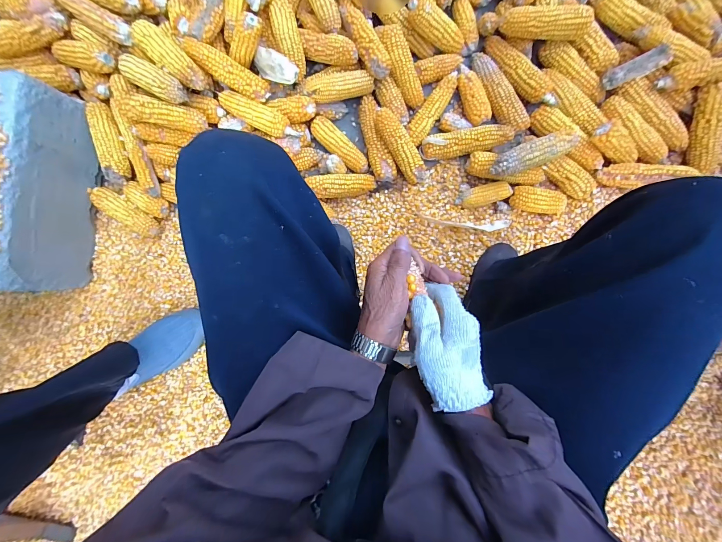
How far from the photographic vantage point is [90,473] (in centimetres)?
70.8

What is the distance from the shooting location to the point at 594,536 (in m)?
0.247

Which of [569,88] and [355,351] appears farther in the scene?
[569,88]

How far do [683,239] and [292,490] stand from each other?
369 mm

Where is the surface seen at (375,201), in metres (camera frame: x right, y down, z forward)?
(0.031, -0.150, 0.668)

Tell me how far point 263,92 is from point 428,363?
0.609m

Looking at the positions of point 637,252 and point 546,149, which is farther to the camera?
point 546,149

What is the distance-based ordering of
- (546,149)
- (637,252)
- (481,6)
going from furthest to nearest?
(481,6) > (546,149) > (637,252)

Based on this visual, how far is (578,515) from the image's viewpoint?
251 millimetres

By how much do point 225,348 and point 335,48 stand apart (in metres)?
0.597

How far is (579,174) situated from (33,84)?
3.416ft

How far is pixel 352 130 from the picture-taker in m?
0.687

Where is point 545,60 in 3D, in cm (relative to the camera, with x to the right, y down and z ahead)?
(38.0, -43.1, 63.6)

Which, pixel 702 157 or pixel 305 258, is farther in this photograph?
pixel 702 157

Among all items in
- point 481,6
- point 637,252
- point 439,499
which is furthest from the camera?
point 481,6

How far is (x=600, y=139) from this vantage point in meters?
0.577

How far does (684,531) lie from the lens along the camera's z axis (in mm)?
627

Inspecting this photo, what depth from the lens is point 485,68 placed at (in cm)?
63.4

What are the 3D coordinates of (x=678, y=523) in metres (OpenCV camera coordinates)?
(0.646, 0.514, 0.629)

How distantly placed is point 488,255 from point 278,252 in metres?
0.499

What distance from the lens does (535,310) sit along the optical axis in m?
0.322

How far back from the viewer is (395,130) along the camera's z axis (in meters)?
0.609

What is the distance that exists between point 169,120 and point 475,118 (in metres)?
0.609
